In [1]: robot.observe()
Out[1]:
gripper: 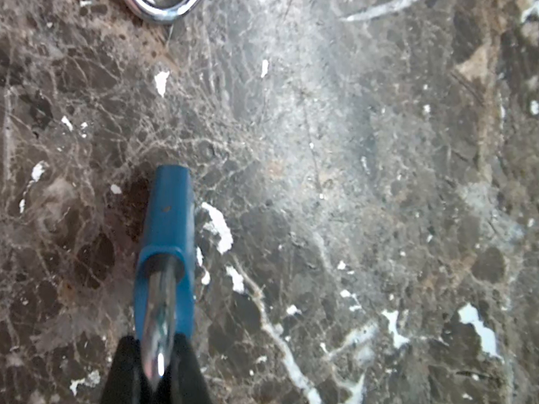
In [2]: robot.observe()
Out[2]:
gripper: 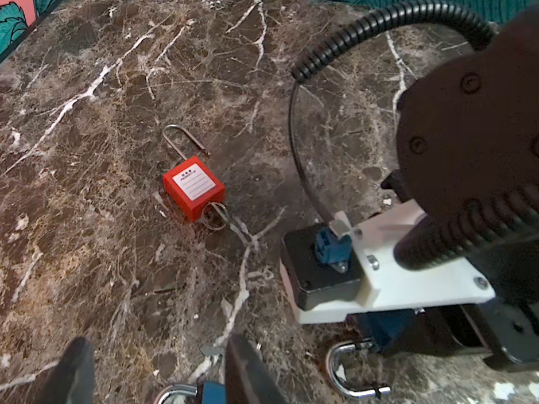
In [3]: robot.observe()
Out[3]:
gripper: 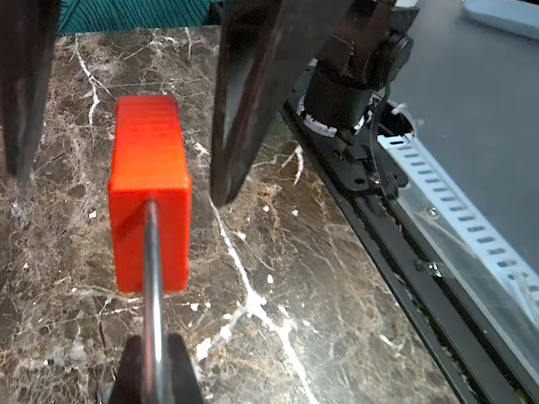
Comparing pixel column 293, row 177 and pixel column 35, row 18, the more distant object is pixel column 293, row 177.
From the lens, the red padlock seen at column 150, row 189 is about 8.8 cm away.
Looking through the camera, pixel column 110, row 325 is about 27.5 cm away.
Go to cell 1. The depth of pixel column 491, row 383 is 23.4 cm.
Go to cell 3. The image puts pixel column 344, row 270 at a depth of 36.3 cm.
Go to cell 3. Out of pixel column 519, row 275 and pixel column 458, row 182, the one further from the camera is pixel column 458, row 182.
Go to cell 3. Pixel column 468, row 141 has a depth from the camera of 51.5 cm.
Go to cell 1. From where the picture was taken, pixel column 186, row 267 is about 9.9 cm away.
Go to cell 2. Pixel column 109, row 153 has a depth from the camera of 37.3 cm.
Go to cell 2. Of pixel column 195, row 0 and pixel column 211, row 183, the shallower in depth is pixel column 211, row 183.
